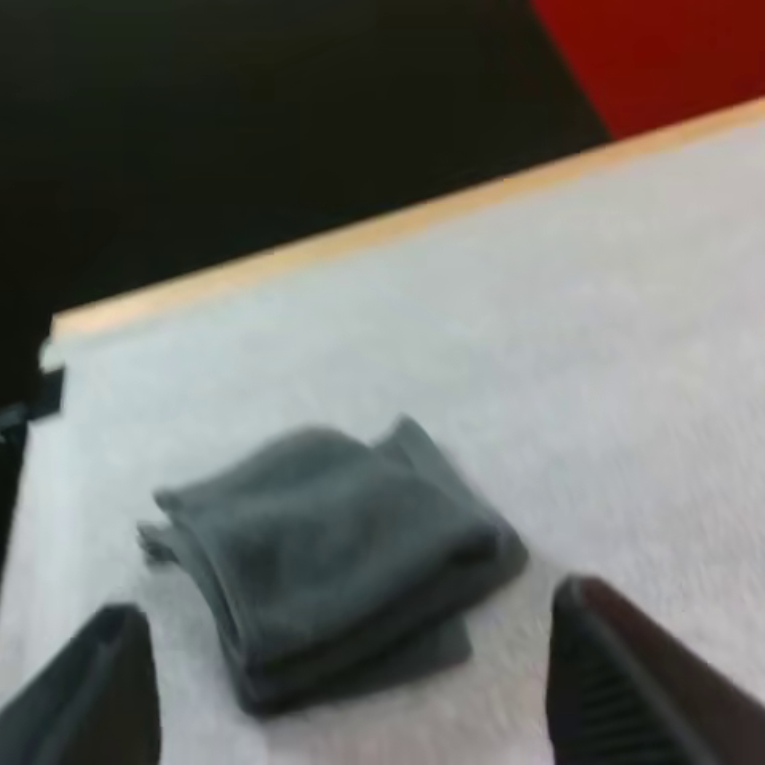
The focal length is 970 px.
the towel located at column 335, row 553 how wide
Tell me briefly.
About 6.2 in, judging by the image.

